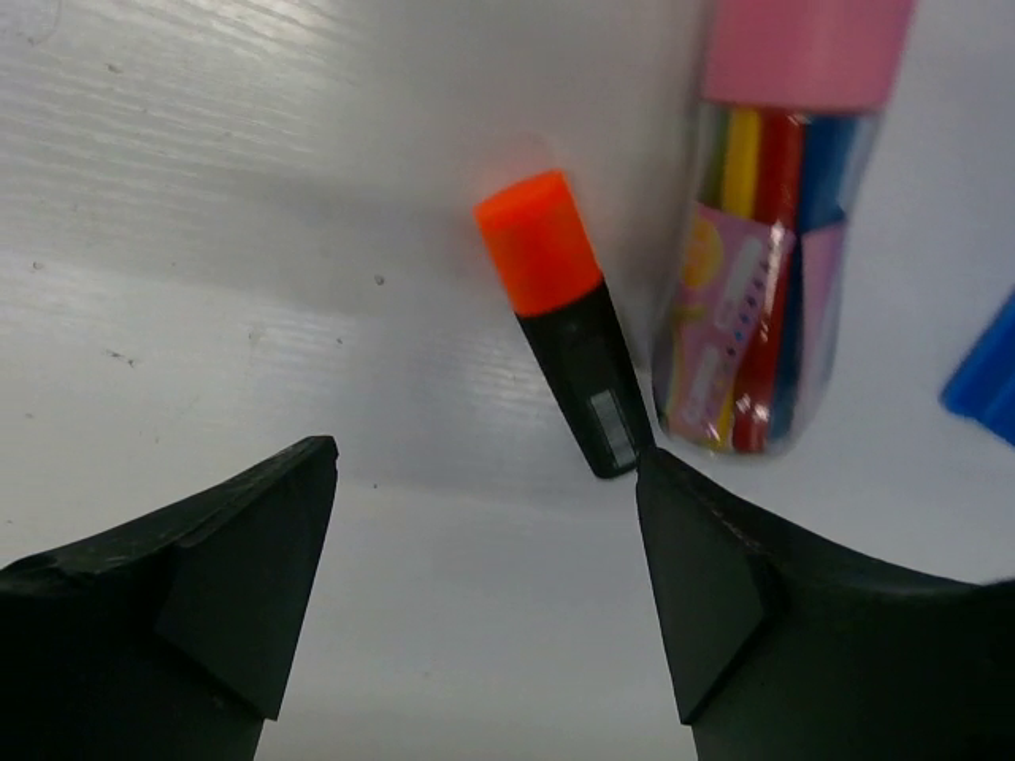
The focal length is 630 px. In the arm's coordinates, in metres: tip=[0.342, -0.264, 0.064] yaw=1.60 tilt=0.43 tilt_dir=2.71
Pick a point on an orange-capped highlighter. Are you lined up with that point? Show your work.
Orange-capped highlighter: pixel (563, 317)
Going straight down, the gripper lands at: (455, 359)
Gap right in the image ~ 0.029 m
Gap up in the image ~ 0.018 m
Image right, in the arm's axes = (cos(yaw), sin(yaw)) = (cos(1.60), sin(1.60)) = (-0.029, 1.000)
Image up, in the arm's axes = (-sin(yaw), cos(yaw)) = (-1.000, -0.029)
Move = gap right * image right + gap up * image up = 0.029 * (-0.029, 1.000) + 0.018 * (-1.000, -0.029) = (-0.019, 0.028) m
Goal = tip + move = (0.342, -0.264) + (-0.019, 0.028) = (0.323, -0.236) m
Distance to move = sqrt((-0.019)**2 + 0.028**2) = 0.034 m
Lined up (within 0.02 m)? 0.034 >= 0.02, so no
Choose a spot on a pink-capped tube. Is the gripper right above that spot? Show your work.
Pink-capped tube: pixel (769, 270)
Going straight down, the gripper lands at: (455, 359)
Gap right in the image ~ 0.073 m
Gap up in the image ~ 0.038 m
Image right, in the arm's axes = (cos(yaw), sin(yaw)) = (cos(1.60), sin(1.60)) = (-0.029, 1.000)
Image up, in the arm's axes = (-sin(yaw), cos(yaw)) = (-1.000, -0.029)
Move = gap right * image right + gap up * image up = 0.073 * (-0.029, 1.000) + 0.038 * (-1.000, -0.029) = (-0.040, 0.072) m
Goal = tip + move = (0.342, -0.264) + (-0.040, 0.072) = (0.302, -0.192) m
Distance to move = sqrt((-0.040)**2 + 0.072**2) = 0.082 m
Lined up (within 0.02 m)? 0.082 >= 0.02, so no
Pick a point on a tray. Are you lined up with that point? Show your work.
Tray: pixel (987, 382)
Going straight down, the gripper lands at: (455, 359)
Gap right in the image ~ 0.190 m
Gap up in the image ~ -0.021 m
Image right, in the arm's axes = (cos(yaw), sin(yaw)) = (cos(1.60), sin(1.60)) = (-0.029, 1.000)
Image up, in the arm's axes = (-sin(yaw), cos(yaw)) = (-1.000, -0.029)
Move = gap right * image right + gap up * image up = 0.190 * (-0.029, 1.000) + (-0.021) * (-1.000, -0.029) = (0.015, 0.191) m
Goal = tip + move = (0.342, -0.264) + (0.015, 0.191) = (0.357, -0.073) m
Distance to move = sqrt(0.015**2 + 0.191**2) = 0.192 m
Lined up (within 0.02 m)? 0.192 >= 0.02, so no
